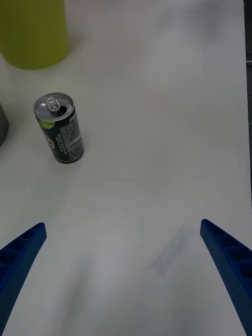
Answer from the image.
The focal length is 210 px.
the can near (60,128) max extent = 112 mm.
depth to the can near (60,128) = 268 mm.
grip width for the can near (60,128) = 49 mm.
